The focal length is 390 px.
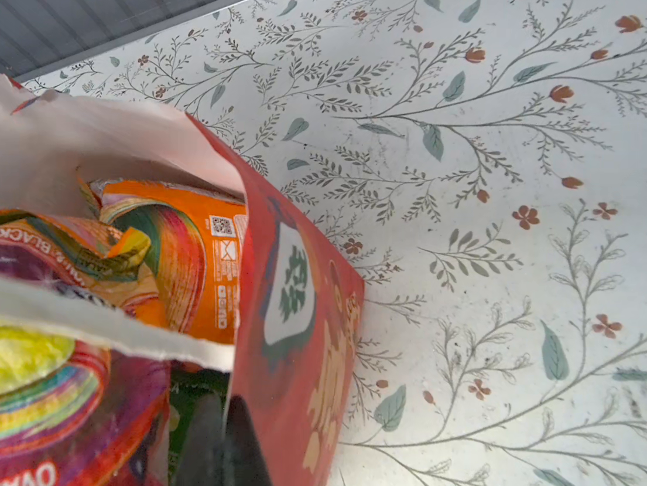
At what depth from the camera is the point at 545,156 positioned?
14.08 inches

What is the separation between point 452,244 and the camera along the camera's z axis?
35.1 centimetres

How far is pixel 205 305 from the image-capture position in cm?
16.7

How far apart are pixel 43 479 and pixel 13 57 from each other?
76.9cm

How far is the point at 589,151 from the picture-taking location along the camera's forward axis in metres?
0.35

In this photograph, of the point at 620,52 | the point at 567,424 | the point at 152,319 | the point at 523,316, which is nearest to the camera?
the point at 152,319

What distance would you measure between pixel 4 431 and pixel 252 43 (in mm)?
468

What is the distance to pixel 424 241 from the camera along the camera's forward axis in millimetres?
356

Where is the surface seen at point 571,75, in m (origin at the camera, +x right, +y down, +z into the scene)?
(0.196, -0.132, 0.372)

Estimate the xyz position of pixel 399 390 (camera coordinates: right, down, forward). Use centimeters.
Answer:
(5.0, 10.0, 32.9)

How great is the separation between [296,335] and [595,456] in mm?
247

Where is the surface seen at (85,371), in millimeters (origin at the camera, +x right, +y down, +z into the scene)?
(-66, 34, 102)

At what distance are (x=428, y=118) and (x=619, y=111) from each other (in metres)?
0.13

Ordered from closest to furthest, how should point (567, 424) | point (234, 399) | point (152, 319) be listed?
1. point (234, 399)
2. point (152, 319)
3. point (567, 424)

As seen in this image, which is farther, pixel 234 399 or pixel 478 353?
pixel 478 353

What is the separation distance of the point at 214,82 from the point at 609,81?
37.1 cm

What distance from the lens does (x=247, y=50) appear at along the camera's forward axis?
1.511 ft

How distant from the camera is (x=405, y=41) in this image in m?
0.41

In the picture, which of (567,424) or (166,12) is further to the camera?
(166,12)

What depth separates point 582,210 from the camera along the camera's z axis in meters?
0.34

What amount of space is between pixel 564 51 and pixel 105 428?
428mm

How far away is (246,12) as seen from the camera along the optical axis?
1.579 ft

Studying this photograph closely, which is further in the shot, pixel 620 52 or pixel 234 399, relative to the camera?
pixel 620 52
